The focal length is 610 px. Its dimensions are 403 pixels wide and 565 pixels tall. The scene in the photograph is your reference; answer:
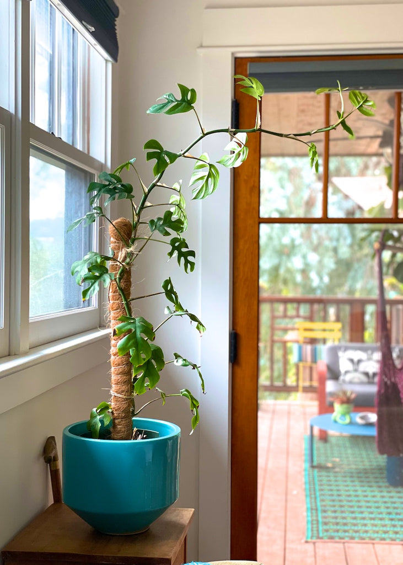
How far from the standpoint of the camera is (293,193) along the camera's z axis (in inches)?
89.3

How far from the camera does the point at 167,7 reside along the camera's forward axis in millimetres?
2238

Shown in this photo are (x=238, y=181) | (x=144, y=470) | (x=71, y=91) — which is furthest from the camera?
(x=238, y=181)

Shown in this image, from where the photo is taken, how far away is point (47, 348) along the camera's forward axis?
158 cm

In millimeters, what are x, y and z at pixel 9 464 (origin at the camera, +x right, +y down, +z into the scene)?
(-430, 406, 1360)

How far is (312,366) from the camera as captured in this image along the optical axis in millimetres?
2414

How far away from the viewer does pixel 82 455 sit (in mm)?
1347

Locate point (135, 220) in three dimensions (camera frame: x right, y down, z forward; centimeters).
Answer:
(-16, -15, 147)

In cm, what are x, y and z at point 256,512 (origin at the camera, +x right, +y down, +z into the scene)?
(20, 86, 228)

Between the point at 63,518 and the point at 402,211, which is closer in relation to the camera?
the point at 63,518

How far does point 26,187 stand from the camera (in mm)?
1460

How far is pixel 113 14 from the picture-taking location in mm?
2012

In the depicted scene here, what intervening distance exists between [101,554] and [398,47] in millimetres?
1872

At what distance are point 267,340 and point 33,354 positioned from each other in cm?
125

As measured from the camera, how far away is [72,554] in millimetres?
1284

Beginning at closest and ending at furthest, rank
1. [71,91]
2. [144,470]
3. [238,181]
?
[144,470] < [71,91] < [238,181]

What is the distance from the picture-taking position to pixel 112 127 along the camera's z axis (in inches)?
85.9

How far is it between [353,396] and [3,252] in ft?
4.70

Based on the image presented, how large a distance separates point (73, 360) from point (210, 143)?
0.97m

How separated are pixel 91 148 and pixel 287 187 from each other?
2.39 ft

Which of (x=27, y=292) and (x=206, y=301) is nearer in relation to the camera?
(x=27, y=292)

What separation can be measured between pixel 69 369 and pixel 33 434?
0.22 m

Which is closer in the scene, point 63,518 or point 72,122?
point 63,518
